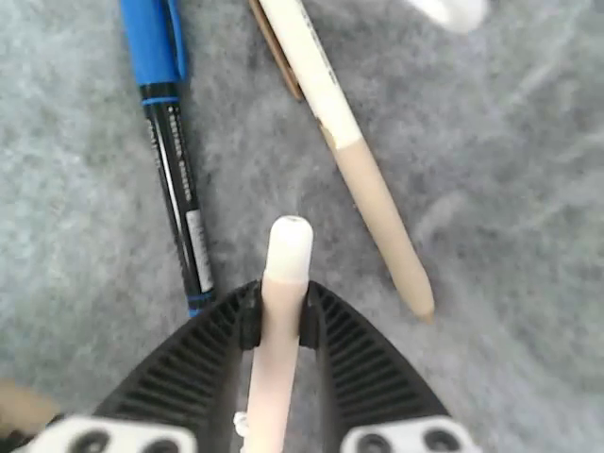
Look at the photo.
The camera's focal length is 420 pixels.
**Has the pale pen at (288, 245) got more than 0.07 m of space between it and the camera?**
Yes.

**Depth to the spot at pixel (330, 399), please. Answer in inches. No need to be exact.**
3 in.

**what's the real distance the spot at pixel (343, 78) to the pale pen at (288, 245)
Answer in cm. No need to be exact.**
6 cm.

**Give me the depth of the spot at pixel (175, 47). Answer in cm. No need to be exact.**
14 cm.

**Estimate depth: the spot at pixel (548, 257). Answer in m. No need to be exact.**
0.15 m.

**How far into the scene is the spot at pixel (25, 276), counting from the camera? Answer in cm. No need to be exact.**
16 cm.

